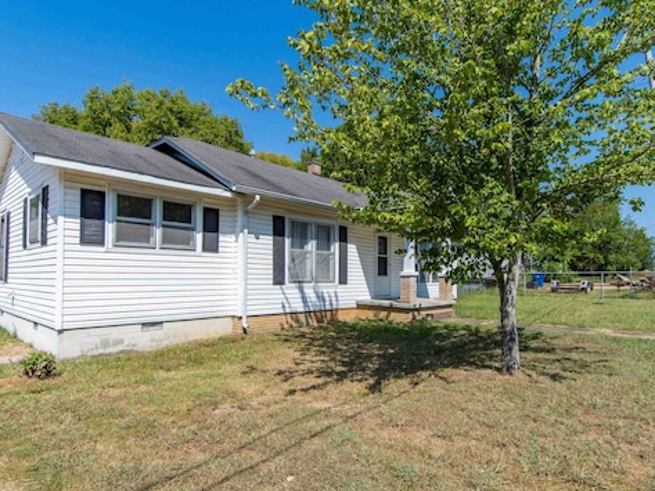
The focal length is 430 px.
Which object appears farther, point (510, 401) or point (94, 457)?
point (510, 401)

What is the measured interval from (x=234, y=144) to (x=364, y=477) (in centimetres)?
2763

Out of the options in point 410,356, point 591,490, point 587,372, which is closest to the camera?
point 591,490

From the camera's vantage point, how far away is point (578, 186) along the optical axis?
16.4 ft

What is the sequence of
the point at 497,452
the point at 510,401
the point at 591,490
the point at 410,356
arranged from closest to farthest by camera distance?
the point at 591,490 < the point at 497,452 < the point at 510,401 < the point at 410,356

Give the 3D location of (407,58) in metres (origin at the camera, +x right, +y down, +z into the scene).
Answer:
(1.00, -2.29, 5.30)

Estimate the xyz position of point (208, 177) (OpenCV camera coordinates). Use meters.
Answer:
(-2.46, -1.40, 9.18)

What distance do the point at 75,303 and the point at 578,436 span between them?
724 cm

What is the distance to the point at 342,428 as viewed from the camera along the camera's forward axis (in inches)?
154

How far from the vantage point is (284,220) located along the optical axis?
32.5 ft

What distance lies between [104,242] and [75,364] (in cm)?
200

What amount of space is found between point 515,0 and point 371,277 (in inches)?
342

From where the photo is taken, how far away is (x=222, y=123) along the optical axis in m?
28.2

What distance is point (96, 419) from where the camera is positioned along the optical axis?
4377mm

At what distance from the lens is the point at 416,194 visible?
5.27m

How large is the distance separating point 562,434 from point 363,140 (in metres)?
3.51

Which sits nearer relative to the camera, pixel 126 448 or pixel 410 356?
pixel 126 448

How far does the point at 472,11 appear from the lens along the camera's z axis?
4.59 m

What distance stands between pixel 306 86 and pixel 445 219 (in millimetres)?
2200

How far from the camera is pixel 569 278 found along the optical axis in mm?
25138

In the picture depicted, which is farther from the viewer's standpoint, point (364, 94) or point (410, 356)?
point (410, 356)

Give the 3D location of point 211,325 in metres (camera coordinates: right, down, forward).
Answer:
(-2.35, 1.65, 8.83)

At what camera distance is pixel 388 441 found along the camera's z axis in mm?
3561
